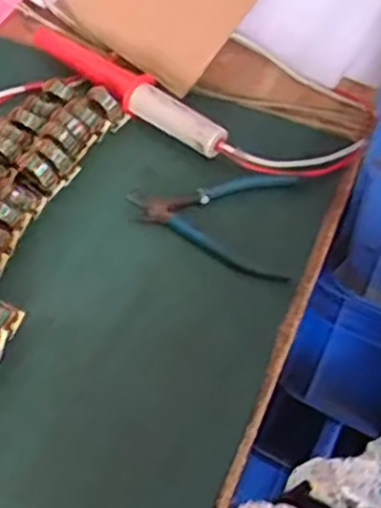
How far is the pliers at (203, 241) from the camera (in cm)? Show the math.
Edges: (126, 196), (290, 280)
Physical span across the line of sight ~ 15.9 cm
Apparent span = sqrt((290 - 126)**2 + (280 - 196)**2) = 184 px
Focal length ~ 720 px
Distance from the camera = focal length * physical span / apparent span = 720 * 15.9 / 184 = 62.2 cm
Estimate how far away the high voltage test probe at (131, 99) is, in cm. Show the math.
Edges: (36, 30), (219, 143)
Physical span across the line of sight ~ 21.3 cm
Apparent span = sqrt((219 - 36)**2 + (143 - 30)**2) = 215 px
Distance from the camera = focal length * physical span / apparent span = 720 * 21.3 / 215 = 71.3 cm
